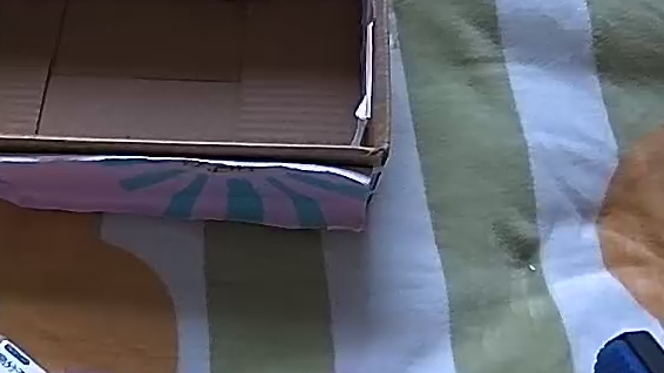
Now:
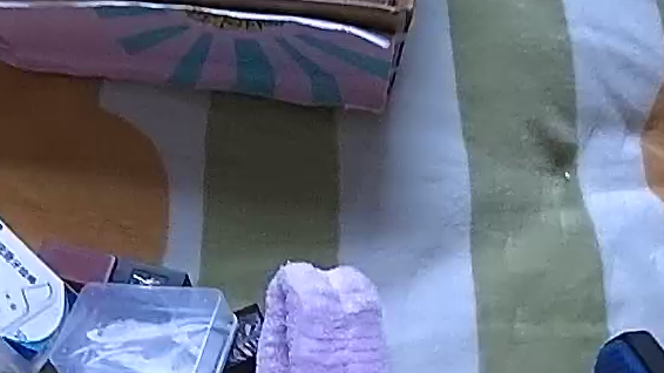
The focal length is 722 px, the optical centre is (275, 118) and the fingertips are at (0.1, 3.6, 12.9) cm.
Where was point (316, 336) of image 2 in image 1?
out of view
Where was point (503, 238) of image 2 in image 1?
[480, 332]
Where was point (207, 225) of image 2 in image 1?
[213, 344]
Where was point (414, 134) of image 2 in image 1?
[393, 246]
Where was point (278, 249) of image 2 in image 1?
[281, 361]
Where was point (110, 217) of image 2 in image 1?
[125, 342]
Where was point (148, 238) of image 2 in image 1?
[161, 359]
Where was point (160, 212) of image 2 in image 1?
[169, 335]
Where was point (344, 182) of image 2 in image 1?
[334, 296]
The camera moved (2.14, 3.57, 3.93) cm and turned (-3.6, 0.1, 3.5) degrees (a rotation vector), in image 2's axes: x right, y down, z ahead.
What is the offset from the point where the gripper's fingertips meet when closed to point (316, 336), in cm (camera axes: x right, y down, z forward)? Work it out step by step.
Same point in image 1: out of view, so can't triangulate
Estimated depth ~ 28.5 cm
Right of the camera ~ 1.7 cm
Down from the camera ~ 8.9 cm
From the fingertips = (right, down, depth) - fingertips = (1.7, 8.9, 28.5) - (0.1, 3.6, 12.9) = (1.6, 5.3, 15.6) cm
Would closing now pinch that exact spot? no
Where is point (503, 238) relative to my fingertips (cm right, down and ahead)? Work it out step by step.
Same point in image 1: (480, 332)
Lens distortion: too large to triangulate
Estimated depth ~ 35.0 cm
Right of the camera ~ 11.6 cm
Down from the camera ~ 6.1 cm
From the fingertips = (right, down, depth) - fingertips = (11.6, 6.1, 35.0) - (0.1, 3.6, 12.9) = (11.5, 2.5, 22.1) cm
Would closing now pinch that exact spot? no
